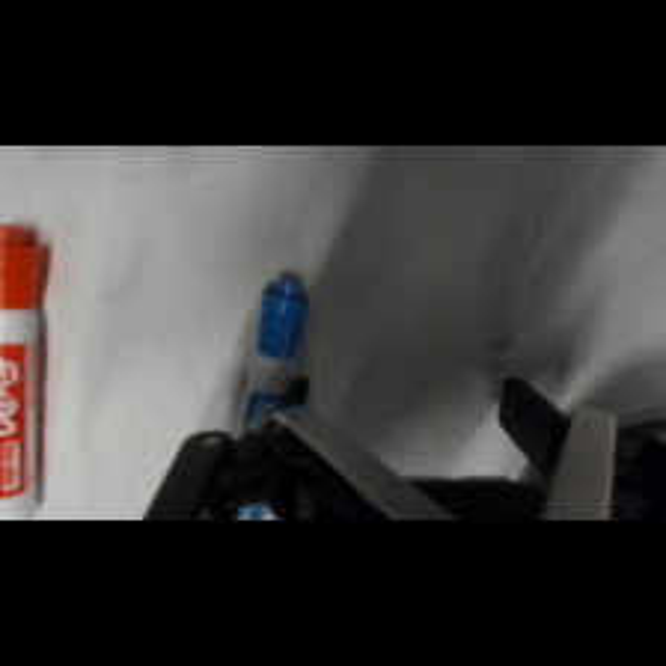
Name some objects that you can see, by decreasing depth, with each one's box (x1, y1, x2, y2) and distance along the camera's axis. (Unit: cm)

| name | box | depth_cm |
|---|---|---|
| blue marker | [238, 277, 309, 520] | 14.0 |
| red marker | [0, 226, 45, 520] | 12.8 |

